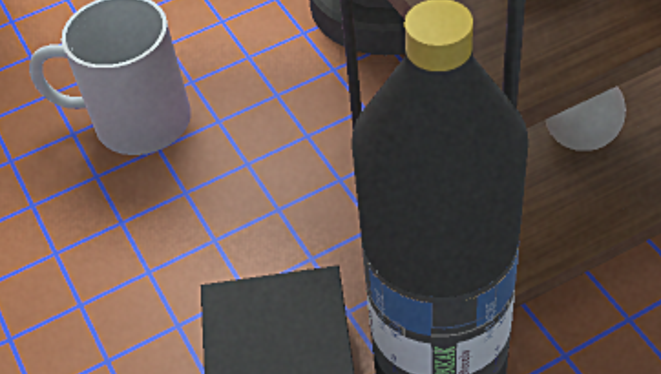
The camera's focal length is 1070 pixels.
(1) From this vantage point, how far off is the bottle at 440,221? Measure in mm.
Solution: 512
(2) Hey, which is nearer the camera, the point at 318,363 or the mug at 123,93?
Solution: point at 318,363
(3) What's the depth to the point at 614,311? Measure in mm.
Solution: 728
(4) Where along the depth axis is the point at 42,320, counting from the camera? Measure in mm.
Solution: 763
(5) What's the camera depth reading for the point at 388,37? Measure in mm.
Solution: 880
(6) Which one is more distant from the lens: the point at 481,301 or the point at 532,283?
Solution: point at 532,283
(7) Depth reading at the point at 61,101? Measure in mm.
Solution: 856
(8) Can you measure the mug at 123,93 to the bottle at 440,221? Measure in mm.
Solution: 365
